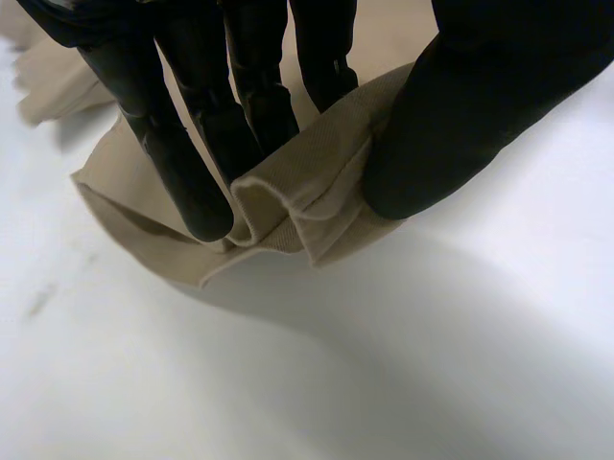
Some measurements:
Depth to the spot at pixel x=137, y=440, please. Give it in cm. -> 21.5 centimetres
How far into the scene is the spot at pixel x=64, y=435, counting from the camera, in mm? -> 225 millimetres
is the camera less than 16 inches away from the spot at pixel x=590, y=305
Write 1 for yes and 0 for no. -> 1
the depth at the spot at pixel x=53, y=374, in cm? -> 24.0 centimetres
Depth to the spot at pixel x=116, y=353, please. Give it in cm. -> 23.5 centimetres
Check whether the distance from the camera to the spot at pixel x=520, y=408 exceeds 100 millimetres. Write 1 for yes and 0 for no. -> 1
